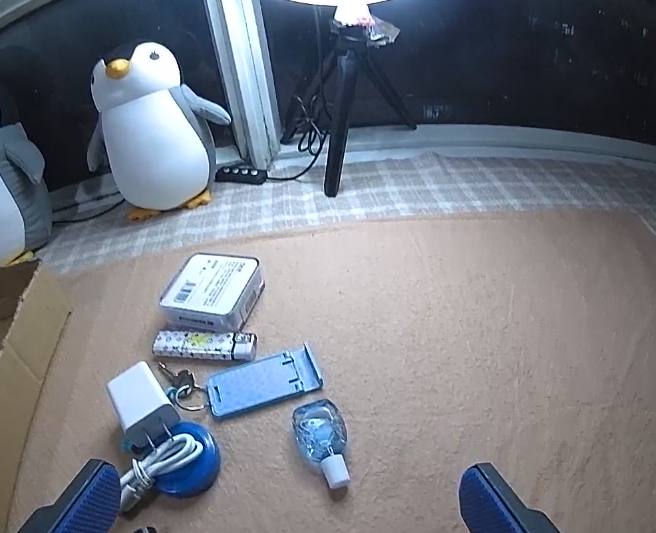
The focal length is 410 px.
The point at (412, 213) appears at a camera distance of 42.9 cm.
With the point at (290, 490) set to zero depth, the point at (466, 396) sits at 4.2 cm.
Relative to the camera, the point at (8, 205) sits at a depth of 40.1 cm.
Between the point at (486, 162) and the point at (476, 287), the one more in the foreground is the point at (476, 287).
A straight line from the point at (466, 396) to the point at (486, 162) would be 37.9 cm long.
